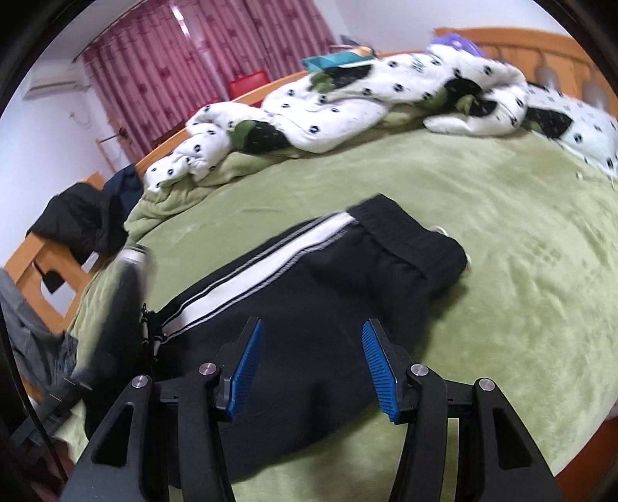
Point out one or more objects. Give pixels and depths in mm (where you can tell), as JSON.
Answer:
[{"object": "wooden headboard", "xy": [541, 50]}, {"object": "pants", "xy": [332, 294], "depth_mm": 239}, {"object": "white spotted duvet", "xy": [348, 97], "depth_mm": 540}]

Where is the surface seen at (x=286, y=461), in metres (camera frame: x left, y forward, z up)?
(0.023, 0.151, -0.169)

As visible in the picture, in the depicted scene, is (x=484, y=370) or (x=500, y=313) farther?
(x=500, y=313)

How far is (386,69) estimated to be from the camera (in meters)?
0.481

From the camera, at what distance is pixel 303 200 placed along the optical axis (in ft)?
1.480

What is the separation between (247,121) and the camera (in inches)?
24.31

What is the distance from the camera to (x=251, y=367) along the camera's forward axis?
87 mm

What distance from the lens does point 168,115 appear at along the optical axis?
1695 mm

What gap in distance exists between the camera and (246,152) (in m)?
0.665

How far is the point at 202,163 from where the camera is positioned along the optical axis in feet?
2.134

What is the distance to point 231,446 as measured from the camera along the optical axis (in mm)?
152

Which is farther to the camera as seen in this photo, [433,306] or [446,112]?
[446,112]

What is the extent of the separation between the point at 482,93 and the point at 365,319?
2.166ft

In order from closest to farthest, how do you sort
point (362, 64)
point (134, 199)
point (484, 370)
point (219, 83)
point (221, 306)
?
point (484, 370) < point (221, 306) < point (362, 64) < point (134, 199) < point (219, 83)

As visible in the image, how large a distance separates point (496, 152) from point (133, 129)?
2.846 meters

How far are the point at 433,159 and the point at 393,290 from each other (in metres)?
0.362

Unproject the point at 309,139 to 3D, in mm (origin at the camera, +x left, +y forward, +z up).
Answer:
(9, 574, 331)

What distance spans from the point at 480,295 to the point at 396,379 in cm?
18.0
